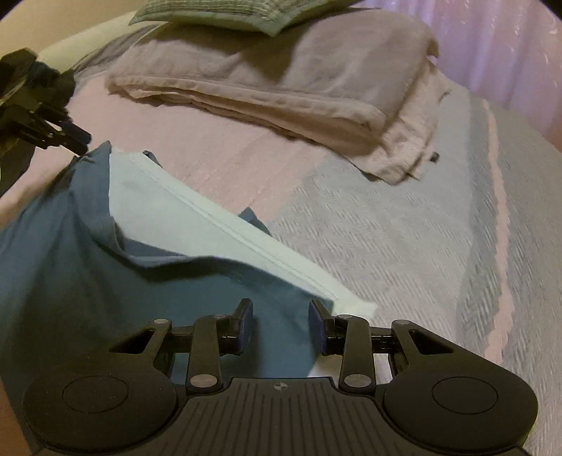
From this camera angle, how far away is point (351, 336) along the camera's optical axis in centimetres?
7.9

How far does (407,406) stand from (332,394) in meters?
0.02

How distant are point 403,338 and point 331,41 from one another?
1.114 ft

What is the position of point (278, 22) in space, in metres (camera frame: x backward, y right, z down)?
(-0.260, 0.009, -0.275)

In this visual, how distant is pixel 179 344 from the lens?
84 millimetres

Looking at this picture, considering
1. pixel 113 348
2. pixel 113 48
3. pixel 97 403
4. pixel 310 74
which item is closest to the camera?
pixel 97 403

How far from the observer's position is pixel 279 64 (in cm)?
29.4

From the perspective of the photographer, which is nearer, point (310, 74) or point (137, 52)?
point (310, 74)

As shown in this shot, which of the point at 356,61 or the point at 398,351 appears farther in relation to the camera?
the point at 356,61

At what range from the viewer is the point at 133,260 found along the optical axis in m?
0.20

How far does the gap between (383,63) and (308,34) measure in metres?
0.11

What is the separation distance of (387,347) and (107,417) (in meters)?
0.09

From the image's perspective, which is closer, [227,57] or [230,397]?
[230,397]

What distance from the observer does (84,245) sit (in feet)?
0.69

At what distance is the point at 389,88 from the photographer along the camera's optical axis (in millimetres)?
248

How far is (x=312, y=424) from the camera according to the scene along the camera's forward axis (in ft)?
0.14

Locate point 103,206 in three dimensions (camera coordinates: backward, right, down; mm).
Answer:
(-233, -175, -29)

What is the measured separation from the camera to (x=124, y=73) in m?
0.42

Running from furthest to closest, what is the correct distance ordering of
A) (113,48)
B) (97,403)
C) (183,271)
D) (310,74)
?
1. (113,48)
2. (310,74)
3. (183,271)
4. (97,403)

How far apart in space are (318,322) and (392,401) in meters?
0.06

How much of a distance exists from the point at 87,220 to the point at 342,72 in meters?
0.33

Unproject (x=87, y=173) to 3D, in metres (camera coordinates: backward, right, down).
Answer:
(-0.267, -0.233, -0.077)

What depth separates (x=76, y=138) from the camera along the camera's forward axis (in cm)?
26.2
